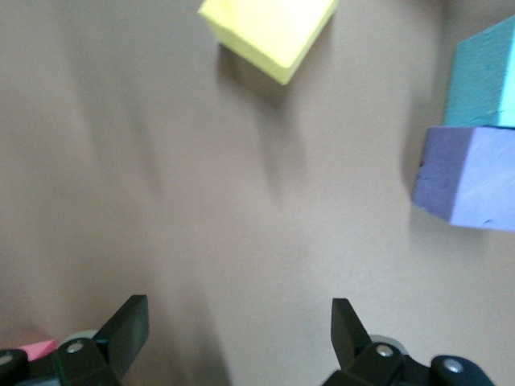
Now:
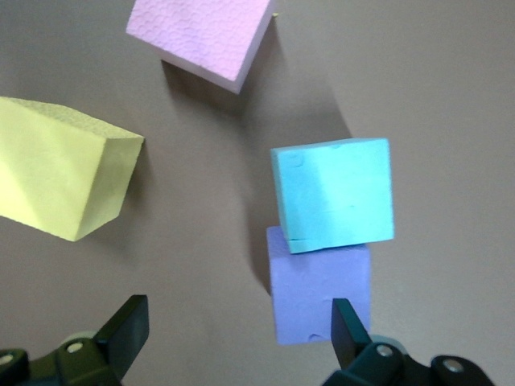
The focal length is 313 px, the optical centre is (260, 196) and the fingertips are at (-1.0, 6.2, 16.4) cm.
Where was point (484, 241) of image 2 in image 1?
out of view
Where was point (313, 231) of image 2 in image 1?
out of view
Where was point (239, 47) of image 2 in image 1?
out of view
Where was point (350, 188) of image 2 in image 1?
out of view
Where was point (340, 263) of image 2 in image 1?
out of view
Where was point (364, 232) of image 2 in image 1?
out of view
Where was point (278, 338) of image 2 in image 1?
[452, 219]
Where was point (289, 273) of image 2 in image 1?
[488, 149]
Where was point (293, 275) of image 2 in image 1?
[491, 151]
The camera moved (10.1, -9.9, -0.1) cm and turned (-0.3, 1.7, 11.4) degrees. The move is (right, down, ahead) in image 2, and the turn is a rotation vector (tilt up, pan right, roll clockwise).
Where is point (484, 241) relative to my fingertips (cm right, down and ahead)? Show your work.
In image 1: out of view, so can't triangulate
Depth by eye ≈ 24.3 cm
Right of the camera ≈ 17.6 cm
Down from the camera ≈ 3.6 cm
Offset = (right, down, depth) - fingertips = (17.6, 3.6, 24.3) - (-1.0, 6.2, 16.4) = (18.6, -2.6, 7.9) cm
Between the fingers? no
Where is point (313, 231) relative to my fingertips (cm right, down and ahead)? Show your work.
In image 1: out of view, so can't triangulate
Depth by eye ≈ 17.7 cm
Right of the camera = (x - centre x) · depth / focal length = (313 - 260) · 17.7 / 313 = 3.0 cm
Down from the camera = (y - centre y) · depth / focal length = (231 - 196) · 17.7 / 313 = 2.0 cm
Offset = (right, down, depth) - fingertips = (3.0, 2.0, 17.7) - (-1.0, 6.2, 16.4) = (4.0, -4.2, 1.3) cm
Between the fingers? no
